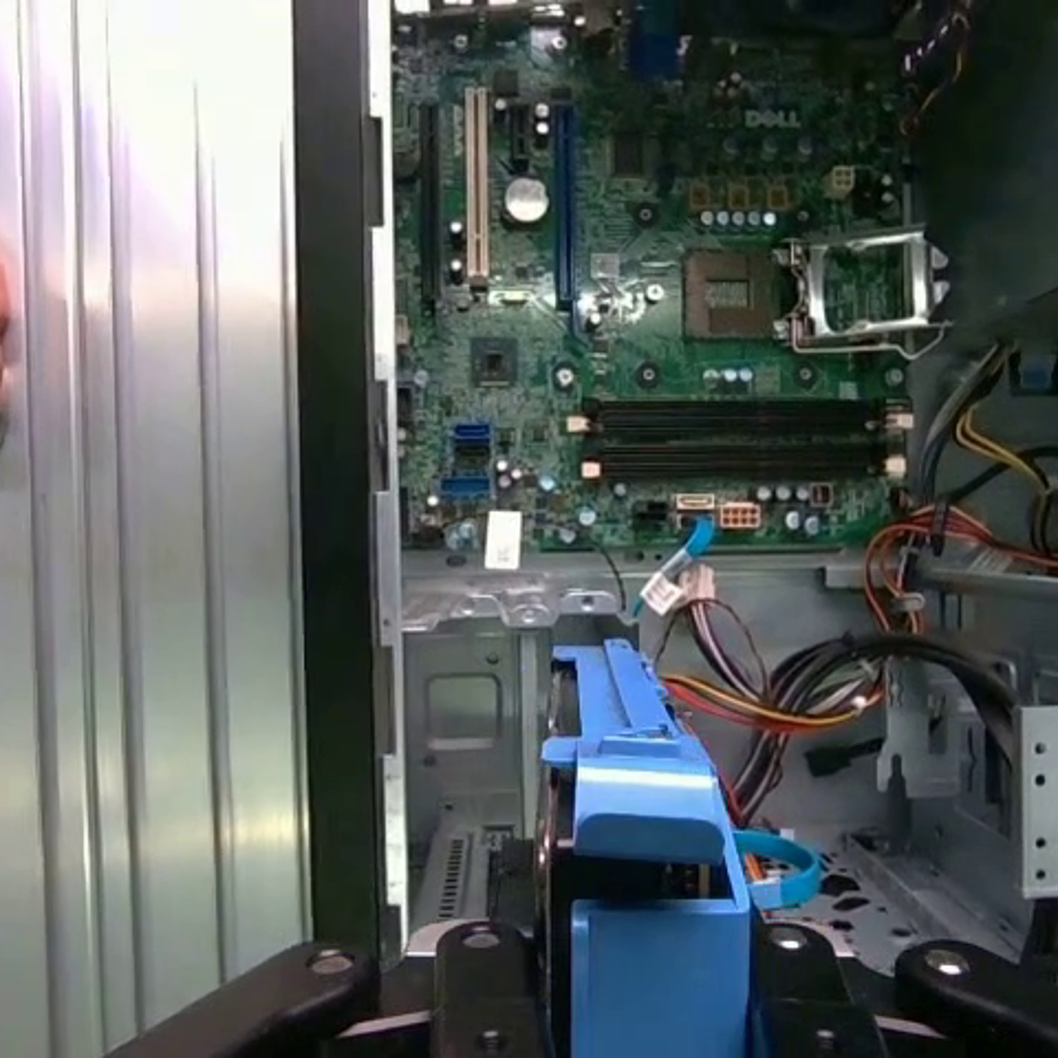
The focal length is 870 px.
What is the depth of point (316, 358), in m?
0.242
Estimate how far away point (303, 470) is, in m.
0.242
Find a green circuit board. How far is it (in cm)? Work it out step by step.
Location: (684, 177)
Edge pixels: (649, 80), (649, 547)
Span in pixels = 547 - 80 = 467 px
Actual span ≈ 21.9 cm
Depth = focal length × actual span / span in pixels = 870 × 21.9 / 467 = 40.8 cm
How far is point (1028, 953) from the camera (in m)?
0.290
